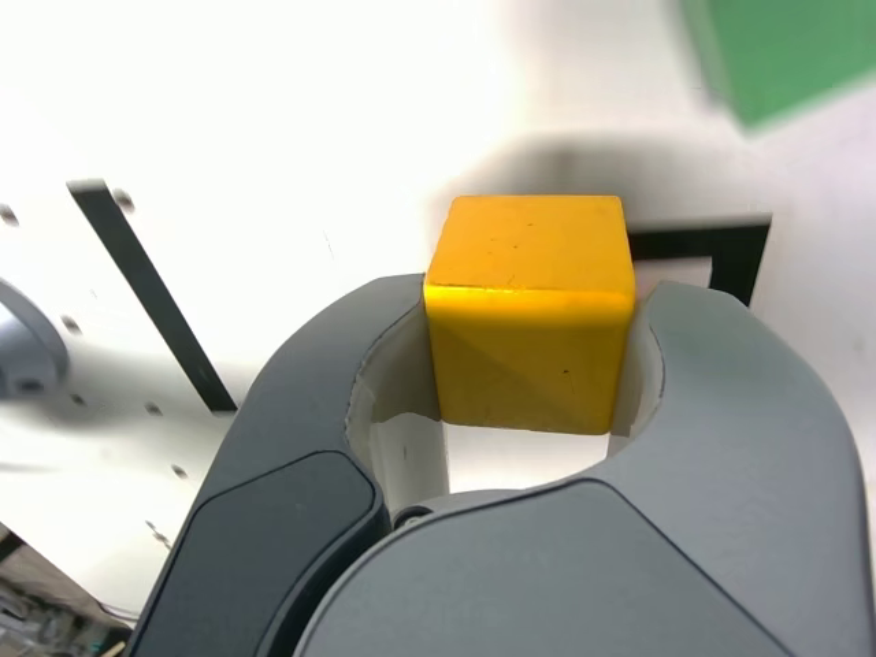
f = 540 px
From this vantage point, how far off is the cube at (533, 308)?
0.104 metres.
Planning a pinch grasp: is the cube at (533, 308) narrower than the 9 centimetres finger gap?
Yep
